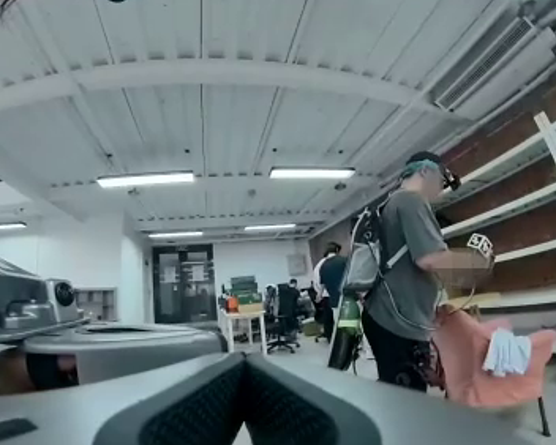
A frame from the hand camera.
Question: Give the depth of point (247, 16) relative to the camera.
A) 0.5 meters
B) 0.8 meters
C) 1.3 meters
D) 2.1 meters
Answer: C)

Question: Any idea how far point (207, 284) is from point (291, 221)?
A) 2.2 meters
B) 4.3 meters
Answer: A)

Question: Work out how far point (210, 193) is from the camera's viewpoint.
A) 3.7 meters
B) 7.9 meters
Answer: A)

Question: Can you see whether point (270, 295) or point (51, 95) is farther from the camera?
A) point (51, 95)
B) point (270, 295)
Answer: B)

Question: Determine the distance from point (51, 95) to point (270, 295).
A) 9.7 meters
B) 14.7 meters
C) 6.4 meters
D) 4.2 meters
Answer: D)

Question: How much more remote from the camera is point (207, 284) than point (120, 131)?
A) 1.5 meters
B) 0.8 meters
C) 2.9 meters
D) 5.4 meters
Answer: C)

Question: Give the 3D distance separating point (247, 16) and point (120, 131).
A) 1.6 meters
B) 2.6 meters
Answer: A)

